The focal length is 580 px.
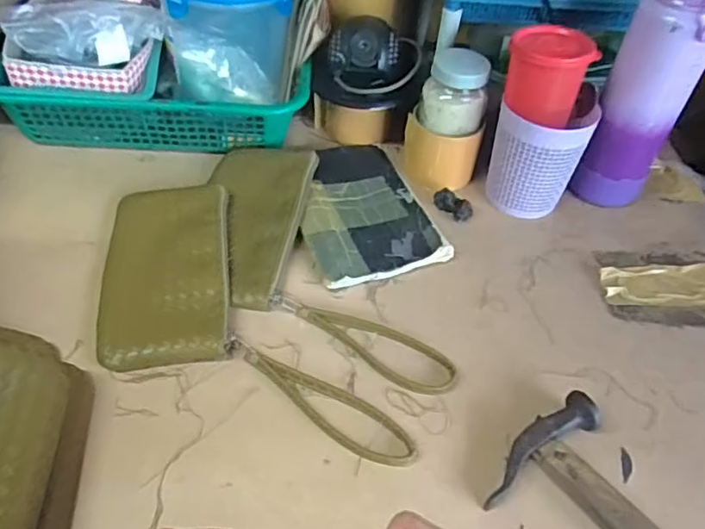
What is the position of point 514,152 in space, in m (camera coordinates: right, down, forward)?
(0.166, -0.116, 0.595)

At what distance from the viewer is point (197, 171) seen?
25.30 inches

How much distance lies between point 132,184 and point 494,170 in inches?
15.38

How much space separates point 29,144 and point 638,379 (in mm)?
682

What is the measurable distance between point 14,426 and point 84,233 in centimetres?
23.4

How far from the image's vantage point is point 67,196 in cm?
60.3

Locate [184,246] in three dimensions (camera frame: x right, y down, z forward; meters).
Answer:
(-0.160, -0.017, 0.551)

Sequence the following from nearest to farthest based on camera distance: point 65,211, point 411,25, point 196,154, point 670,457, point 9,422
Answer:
1. point 9,422
2. point 670,457
3. point 65,211
4. point 196,154
5. point 411,25

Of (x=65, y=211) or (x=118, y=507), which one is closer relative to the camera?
(x=118, y=507)

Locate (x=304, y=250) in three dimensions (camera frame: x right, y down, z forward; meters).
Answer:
(-0.048, -0.014, 0.579)

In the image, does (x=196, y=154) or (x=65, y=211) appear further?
(x=196, y=154)

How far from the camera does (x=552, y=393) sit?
48.6cm

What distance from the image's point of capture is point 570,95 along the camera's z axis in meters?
0.550

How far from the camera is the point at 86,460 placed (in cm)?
42.5

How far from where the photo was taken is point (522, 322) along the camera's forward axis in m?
0.537

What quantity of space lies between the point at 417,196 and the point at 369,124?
0.391ft

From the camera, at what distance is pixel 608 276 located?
1.891ft

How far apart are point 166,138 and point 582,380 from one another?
0.501 m

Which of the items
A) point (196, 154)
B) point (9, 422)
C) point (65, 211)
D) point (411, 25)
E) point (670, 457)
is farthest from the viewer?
point (411, 25)

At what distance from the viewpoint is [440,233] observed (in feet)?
1.976

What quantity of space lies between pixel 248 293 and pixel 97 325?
131mm

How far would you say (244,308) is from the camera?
0.522 meters

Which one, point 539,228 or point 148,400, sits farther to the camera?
point 539,228
